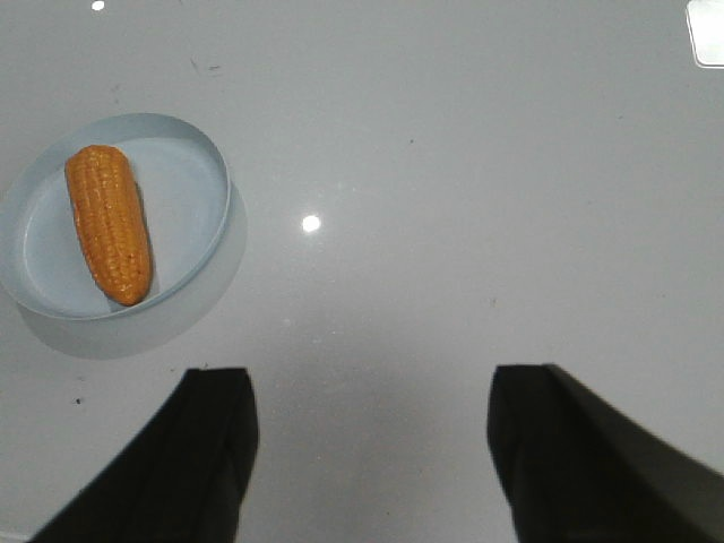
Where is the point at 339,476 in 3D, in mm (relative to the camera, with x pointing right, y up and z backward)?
(-11, -132, -340)

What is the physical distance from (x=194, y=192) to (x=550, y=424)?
400mm

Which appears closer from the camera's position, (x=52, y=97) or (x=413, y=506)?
(x=413, y=506)

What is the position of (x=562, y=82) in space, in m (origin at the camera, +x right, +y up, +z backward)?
(0.168, 0.145, -0.461)

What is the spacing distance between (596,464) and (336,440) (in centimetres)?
28.5

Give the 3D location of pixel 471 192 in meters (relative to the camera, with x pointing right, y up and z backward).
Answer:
(0.085, 0.050, -0.421)

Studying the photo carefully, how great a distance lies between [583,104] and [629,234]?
121 mm

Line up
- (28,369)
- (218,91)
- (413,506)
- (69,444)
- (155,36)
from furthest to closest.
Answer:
(155,36) > (218,91) > (28,369) > (69,444) > (413,506)

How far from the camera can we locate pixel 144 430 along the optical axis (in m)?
0.089

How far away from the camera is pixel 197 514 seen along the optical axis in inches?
2.88

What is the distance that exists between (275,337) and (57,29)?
0.409 metres

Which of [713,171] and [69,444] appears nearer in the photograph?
[69,444]

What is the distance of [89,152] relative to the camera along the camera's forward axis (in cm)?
41.7

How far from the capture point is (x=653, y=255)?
383 mm

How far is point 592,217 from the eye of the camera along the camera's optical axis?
0.401 meters

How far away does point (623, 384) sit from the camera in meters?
0.347

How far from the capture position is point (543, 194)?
16.30 inches

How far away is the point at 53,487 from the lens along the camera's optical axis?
13.96 inches

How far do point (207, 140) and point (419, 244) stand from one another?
0.191 metres

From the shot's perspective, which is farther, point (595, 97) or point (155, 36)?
point (155, 36)

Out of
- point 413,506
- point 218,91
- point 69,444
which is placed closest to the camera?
point 413,506

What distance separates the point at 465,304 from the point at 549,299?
0.056 metres

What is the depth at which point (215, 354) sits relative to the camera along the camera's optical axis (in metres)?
0.384
